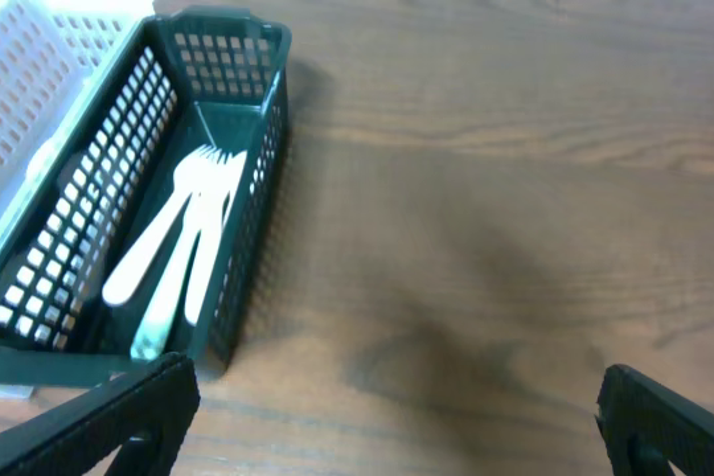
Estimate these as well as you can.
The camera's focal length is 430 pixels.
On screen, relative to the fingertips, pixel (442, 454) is lower.
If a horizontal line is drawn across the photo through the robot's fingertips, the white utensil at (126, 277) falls above it.
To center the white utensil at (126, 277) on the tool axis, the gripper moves 19.8 cm to the left and 8.6 cm down.
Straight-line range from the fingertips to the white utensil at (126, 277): 29.4 cm.
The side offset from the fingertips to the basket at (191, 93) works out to 19.7 cm to the left.
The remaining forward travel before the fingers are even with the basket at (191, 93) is 35.6 cm.
